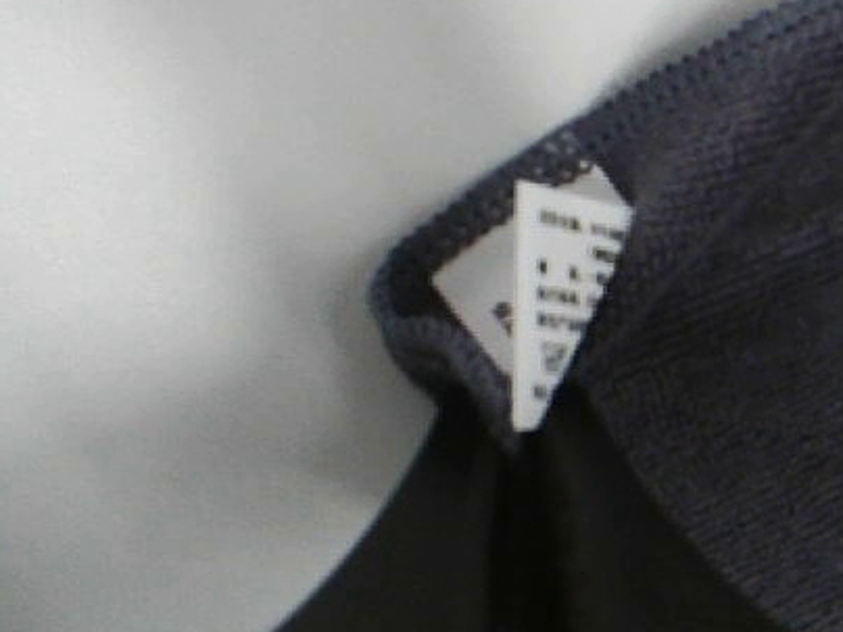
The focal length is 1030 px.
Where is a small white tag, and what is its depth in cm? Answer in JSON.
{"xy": [478, 284], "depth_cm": 11.9}
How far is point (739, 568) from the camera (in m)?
0.132
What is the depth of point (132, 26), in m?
0.120
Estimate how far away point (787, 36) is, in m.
0.127
